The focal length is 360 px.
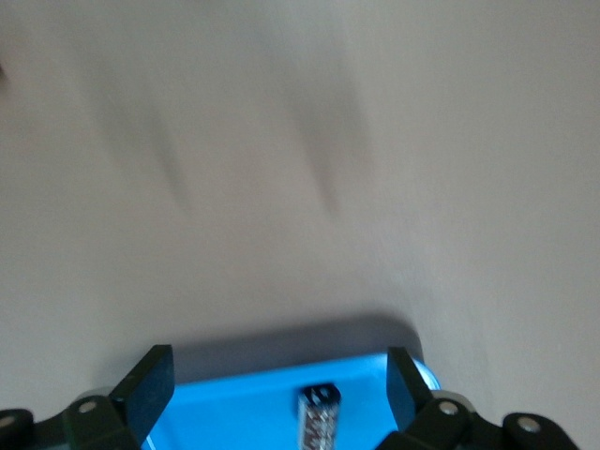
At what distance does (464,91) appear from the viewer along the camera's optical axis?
0.212 meters

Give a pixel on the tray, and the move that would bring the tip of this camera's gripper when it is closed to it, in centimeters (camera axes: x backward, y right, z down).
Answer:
(235, 408), offset (-12.5, -4.4, 8.1)

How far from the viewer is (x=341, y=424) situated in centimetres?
28.9

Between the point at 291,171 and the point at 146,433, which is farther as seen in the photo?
the point at 291,171

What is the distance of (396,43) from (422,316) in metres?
0.179

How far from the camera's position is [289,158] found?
23.0 centimetres

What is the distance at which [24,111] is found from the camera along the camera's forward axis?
23.0cm

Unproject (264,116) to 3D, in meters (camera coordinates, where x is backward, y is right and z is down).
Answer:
(-0.223, -0.023, -0.069)

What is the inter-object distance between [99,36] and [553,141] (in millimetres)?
279

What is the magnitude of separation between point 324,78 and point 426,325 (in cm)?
18.2

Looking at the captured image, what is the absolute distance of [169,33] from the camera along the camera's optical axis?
0.694 feet

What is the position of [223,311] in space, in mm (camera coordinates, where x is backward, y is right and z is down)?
(-266, -58, 61)

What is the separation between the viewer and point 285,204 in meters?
0.239

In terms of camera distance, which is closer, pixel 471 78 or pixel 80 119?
pixel 471 78

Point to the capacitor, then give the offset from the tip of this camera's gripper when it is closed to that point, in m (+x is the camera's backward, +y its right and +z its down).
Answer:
(316, 418), offset (-0.091, 0.020, 0.072)

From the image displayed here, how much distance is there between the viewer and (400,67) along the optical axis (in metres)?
0.210

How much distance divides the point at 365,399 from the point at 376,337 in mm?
55

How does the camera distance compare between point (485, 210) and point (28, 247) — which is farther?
point (28, 247)

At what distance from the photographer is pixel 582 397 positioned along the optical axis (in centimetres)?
27.1
